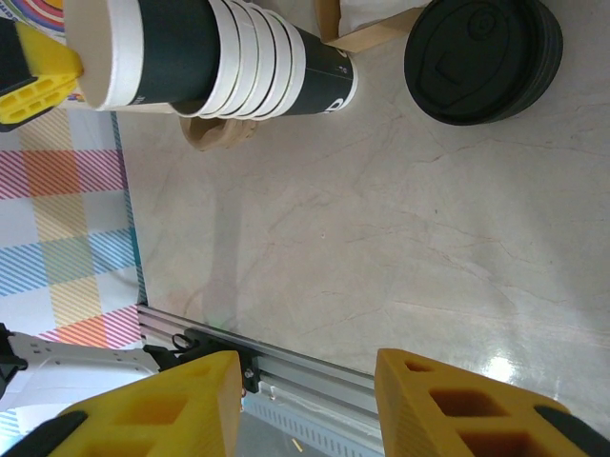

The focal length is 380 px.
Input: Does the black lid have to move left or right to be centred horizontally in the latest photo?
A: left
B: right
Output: A: left
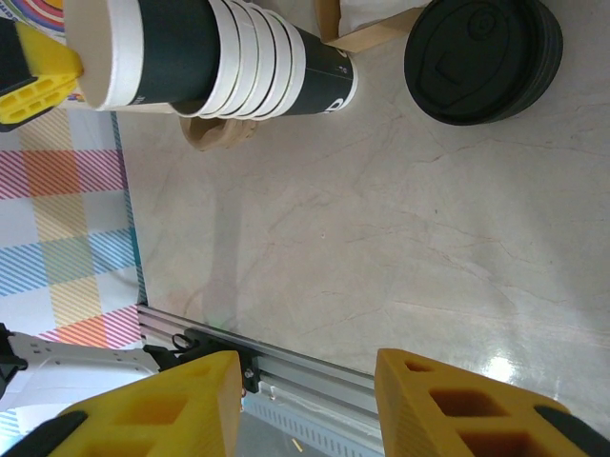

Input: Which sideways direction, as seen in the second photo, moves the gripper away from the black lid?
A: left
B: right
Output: A: left
